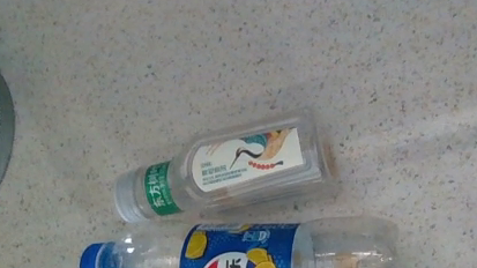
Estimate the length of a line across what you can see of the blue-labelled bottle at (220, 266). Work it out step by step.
Physical size ~ 23.0 cm
Endpoints: (80, 266), (397, 266)
Size in pixels = 397 - 80 = 317 px
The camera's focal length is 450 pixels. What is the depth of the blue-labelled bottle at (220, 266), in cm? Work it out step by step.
Depth = focal length * physical size / size in pixels = 450 * 23.0 / 317 = 32.6 cm
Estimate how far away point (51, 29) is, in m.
0.46
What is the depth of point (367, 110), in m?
0.35
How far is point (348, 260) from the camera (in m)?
0.32
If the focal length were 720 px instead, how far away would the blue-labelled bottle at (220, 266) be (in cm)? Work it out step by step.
Depth = focal length * physical size / size in pixels = 720 * 23.0 / 317 = 52.2 cm
